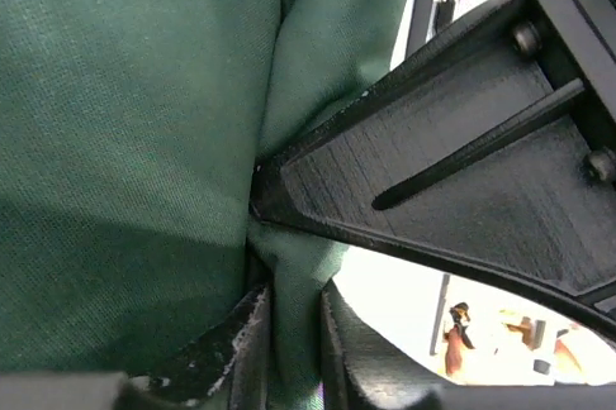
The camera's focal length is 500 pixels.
Measured from the fingertips, the cloth seen at [91, 76] is 84 mm away.
